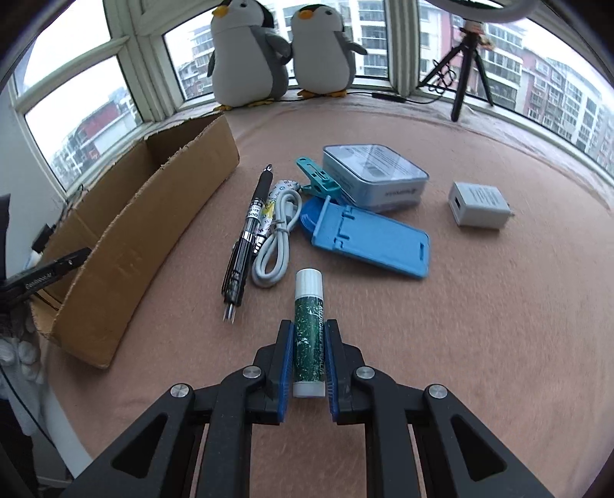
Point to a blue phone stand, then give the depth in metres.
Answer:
(368,238), 0.147 metres

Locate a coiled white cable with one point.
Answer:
(276, 241)

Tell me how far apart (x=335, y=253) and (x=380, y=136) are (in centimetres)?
19.3

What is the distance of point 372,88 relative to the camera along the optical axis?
0.397 meters

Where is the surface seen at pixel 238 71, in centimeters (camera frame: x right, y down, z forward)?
(-14.3, -39.9, 34.9)

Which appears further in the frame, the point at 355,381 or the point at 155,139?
the point at 155,139

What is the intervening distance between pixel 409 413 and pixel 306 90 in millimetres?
540

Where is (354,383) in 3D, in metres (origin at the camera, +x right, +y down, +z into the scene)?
(0.016, 0.042, 0.075)

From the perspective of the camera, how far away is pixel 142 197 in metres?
0.131

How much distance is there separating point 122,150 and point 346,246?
0.730 m

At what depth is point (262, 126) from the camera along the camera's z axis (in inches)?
12.47

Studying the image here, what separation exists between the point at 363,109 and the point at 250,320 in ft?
1.199

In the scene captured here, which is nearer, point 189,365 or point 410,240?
point 189,365

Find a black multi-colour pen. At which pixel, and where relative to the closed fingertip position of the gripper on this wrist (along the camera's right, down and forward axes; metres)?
(248, 238), offset (-0.041, -0.055, 0.024)

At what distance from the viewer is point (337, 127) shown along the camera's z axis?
28.0cm

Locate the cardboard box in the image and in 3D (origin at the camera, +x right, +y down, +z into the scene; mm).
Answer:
[146,238], at (-120, -21, 146)

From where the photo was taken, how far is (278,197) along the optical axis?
0.169m

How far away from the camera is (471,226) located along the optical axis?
158mm

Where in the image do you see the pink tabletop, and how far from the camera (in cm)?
(480, 307), 12.1 cm

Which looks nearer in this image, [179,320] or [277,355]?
[277,355]

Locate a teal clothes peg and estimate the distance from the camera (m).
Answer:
(317, 178), 0.166 m

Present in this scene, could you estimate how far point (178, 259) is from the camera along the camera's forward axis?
17.6 centimetres

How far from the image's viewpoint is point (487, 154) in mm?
222
